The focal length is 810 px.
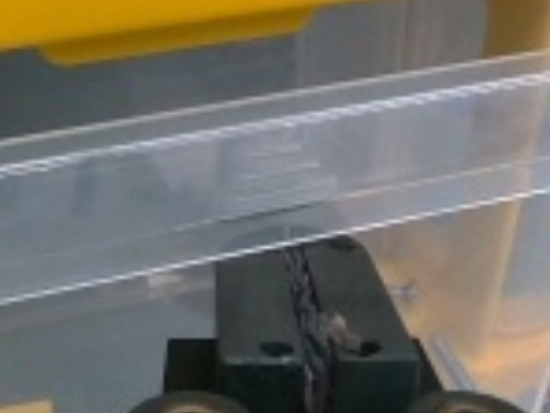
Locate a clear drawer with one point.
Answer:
(202, 195)

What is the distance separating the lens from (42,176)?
7.6 centimetres

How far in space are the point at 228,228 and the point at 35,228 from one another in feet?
0.066

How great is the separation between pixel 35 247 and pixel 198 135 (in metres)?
0.020

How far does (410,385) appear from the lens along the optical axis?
0.082 metres

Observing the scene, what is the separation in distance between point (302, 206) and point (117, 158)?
0.021 metres

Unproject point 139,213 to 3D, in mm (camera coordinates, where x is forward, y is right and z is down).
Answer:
(81, -14, 1)

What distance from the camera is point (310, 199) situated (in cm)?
8.7

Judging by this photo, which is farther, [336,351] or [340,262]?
[340,262]

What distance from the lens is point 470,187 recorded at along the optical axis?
3.68 inches

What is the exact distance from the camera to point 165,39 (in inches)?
4.52

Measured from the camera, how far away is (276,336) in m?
0.086

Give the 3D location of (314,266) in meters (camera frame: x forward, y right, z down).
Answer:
(0.102, 0.005, 0.008)

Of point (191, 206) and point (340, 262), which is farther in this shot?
point (340, 262)

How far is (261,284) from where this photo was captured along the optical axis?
97mm

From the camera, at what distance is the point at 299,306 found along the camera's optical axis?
94 millimetres

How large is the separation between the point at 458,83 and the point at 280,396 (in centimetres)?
3.8
